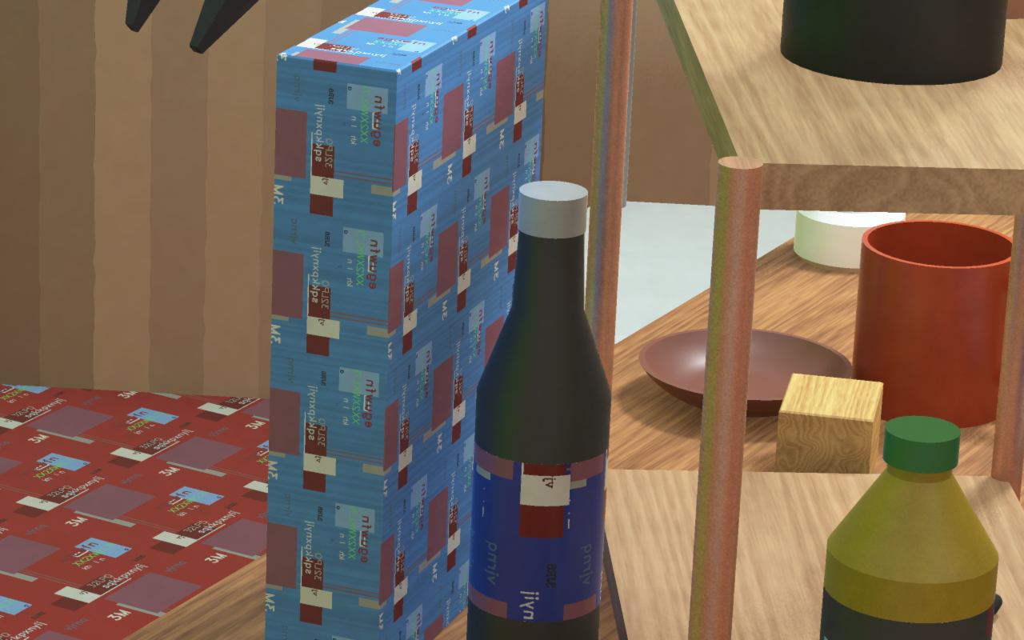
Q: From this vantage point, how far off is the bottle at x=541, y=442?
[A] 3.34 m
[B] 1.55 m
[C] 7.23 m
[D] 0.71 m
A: B
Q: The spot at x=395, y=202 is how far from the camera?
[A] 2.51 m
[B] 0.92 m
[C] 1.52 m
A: C
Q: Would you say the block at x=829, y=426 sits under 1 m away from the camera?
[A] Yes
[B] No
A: B
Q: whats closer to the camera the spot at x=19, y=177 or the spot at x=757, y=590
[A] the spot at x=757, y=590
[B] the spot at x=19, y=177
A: A
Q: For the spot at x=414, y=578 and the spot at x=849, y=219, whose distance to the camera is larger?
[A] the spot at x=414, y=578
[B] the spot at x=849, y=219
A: B
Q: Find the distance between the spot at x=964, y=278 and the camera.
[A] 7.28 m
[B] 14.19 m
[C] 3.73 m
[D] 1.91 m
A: D
